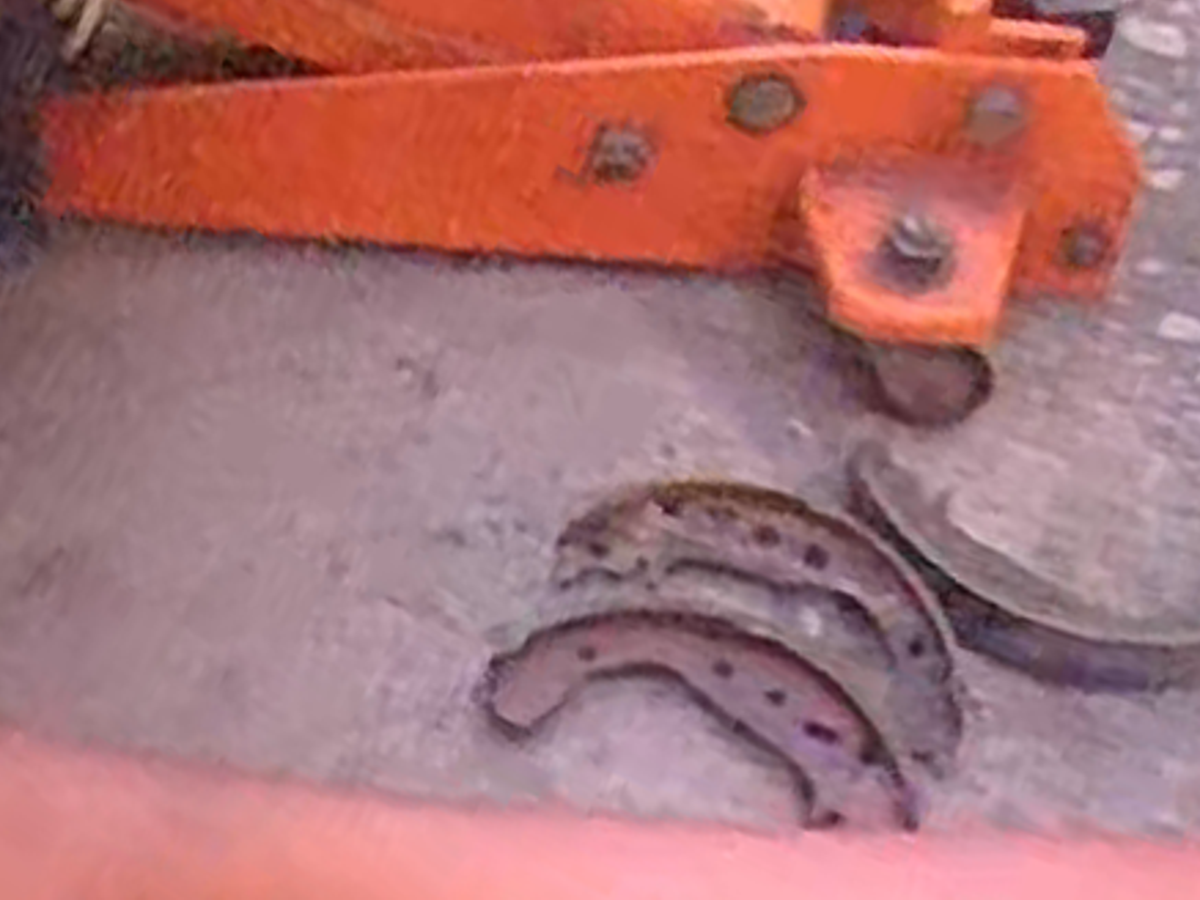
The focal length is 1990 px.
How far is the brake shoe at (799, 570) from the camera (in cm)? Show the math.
Edge pixels: (564, 524), (966, 723)
Physical span across the view ≈ 18.2 cm
Apparent span = √((966 − 564)² + (723 − 524)²) = 449 px
Distance from the camera = focal length × physical span ÷ apparent span = 1990 × 18.2 ÷ 449 = 80.7 cm
